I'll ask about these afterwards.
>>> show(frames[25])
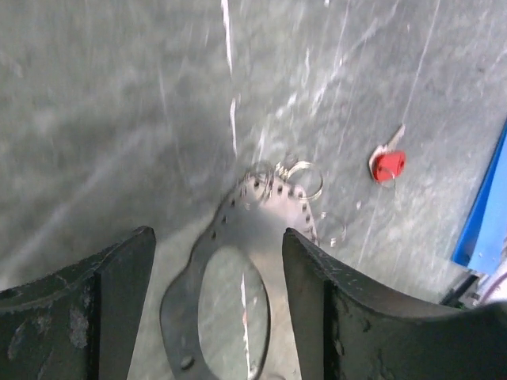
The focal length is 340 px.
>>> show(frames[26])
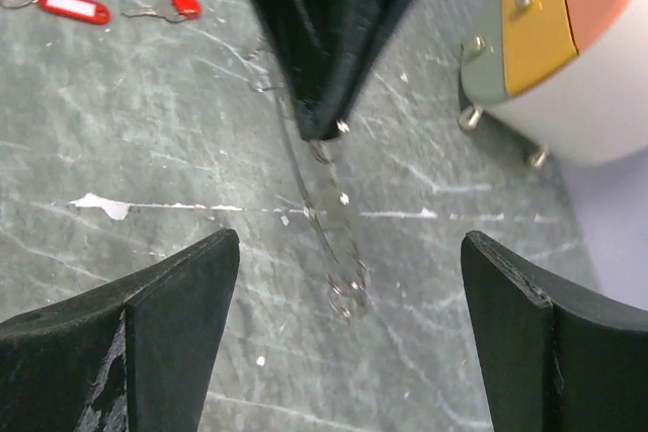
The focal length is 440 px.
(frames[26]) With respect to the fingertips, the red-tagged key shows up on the left side of the frame.
